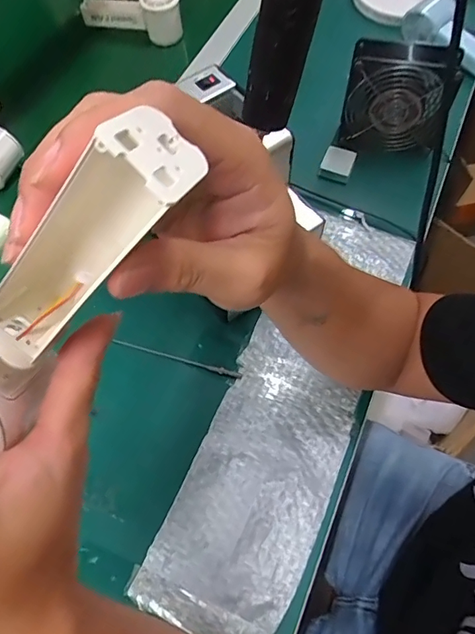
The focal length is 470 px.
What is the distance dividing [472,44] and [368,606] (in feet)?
2.270

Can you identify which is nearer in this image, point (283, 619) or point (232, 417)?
point (283, 619)

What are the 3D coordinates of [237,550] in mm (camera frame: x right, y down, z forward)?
(0, 197, 398)

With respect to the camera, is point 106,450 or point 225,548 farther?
point 106,450

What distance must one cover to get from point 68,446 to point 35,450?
12mm

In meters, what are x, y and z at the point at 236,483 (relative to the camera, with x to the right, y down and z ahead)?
(-0.001, 0.150, 0.422)

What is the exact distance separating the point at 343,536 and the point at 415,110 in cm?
50.9

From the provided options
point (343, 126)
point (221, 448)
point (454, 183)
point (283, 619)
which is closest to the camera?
point (283, 619)

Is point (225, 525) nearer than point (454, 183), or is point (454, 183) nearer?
point (225, 525)

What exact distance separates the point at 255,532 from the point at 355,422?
0.135 m

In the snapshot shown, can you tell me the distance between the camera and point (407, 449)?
594 mm

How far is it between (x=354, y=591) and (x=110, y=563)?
0.278m

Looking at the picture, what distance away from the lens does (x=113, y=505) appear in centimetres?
41.9

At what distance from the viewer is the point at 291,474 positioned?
41.7cm

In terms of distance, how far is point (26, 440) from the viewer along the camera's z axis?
178 millimetres

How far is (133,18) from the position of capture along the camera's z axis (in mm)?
696

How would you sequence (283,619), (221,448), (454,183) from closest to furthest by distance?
(283,619)
(221,448)
(454,183)

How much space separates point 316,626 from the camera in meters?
0.553

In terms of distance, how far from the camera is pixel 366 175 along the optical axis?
1.875ft

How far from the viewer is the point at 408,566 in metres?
0.457

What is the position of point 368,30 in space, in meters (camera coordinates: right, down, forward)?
(0.204, -0.446, 0.724)

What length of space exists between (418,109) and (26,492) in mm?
546

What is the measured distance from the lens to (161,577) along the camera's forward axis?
0.391 m
